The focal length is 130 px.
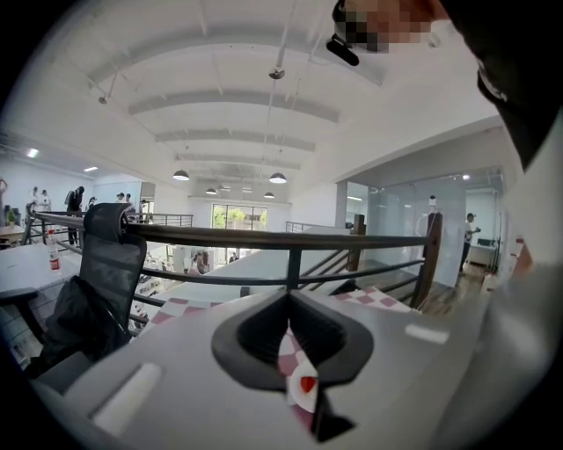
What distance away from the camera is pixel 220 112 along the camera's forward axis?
253.7 centimetres

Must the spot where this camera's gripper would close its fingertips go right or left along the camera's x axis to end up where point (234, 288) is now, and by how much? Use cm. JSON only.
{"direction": "left", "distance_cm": 74.1}

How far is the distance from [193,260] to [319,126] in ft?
20.090

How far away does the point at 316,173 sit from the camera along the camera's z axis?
404.8 centimetres

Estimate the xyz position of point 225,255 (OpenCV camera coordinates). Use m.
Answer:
(-2.342, 1.212, 5.004)

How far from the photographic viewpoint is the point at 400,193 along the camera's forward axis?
305.5cm

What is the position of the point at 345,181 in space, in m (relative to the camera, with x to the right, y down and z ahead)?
(1.701, -1.220, 3.401)

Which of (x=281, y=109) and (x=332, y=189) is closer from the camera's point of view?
(x=281, y=109)

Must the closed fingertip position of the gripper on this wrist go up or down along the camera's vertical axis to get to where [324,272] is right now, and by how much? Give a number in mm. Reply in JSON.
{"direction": "down", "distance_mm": 832}

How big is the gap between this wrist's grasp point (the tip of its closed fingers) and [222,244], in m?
0.491

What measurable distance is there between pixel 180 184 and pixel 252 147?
339.7 centimetres

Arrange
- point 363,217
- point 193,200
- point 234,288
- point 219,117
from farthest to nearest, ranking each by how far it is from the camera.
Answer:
1. point 193,200
2. point 219,117
3. point 363,217
4. point 234,288

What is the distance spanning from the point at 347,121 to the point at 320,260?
3.094 meters

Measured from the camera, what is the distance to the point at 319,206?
4110mm

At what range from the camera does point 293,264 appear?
61.5 centimetres

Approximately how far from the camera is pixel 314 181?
164.27 inches

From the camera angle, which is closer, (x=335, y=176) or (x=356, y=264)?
(x=356, y=264)

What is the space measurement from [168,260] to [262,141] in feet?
17.925

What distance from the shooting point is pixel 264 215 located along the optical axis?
5.353 metres

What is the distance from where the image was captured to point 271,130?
326.9 centimetres

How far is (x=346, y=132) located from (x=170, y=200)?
6118mm

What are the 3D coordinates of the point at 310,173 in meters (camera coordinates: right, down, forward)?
(0.947, -1.823, 4.442)

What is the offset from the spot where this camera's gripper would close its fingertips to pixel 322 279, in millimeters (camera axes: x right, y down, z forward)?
(195, 232, 550)

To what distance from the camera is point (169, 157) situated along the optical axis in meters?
3.488

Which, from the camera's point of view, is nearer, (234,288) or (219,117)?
(234,288)

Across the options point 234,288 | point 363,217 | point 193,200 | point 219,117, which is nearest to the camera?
point 234,288

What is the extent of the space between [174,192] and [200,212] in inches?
51.85
